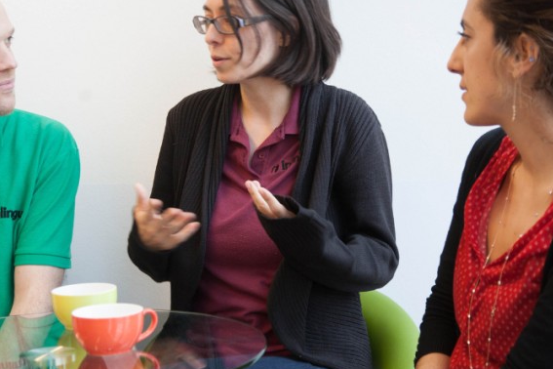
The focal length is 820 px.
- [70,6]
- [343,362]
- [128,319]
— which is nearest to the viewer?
[128,319]

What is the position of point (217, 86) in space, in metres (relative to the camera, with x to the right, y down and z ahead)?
(-0.16, -0.27, 2.26)

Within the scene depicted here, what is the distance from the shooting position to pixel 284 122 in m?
1.94

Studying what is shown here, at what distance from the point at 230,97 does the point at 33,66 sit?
0.64 meters

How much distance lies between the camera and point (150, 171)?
2.32m

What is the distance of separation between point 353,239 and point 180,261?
407 mm

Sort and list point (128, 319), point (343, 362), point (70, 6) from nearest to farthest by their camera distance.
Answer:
point (128, 319) < point (343, 362) < point (70, 6)

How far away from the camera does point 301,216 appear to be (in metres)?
1.64

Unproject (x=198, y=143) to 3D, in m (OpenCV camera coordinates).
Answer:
(-0.19, -0.10, 1.98)

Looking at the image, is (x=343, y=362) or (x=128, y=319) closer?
(x=128, y=319)

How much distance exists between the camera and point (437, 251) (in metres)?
2.37

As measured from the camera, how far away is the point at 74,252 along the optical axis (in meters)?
2.34

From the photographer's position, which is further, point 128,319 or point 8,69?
point 8,69

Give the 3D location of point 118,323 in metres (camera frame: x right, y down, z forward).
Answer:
(-0.26, 0.22, 1.33)

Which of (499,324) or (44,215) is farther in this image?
(44,215)

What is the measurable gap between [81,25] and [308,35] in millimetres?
727

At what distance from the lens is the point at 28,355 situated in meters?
1.45

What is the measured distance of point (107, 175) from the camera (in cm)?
232

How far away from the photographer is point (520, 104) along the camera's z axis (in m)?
1.37

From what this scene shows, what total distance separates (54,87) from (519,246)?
4.66 ft

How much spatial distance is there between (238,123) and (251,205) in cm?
21

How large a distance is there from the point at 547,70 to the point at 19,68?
1.52 m

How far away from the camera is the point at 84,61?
227 cm
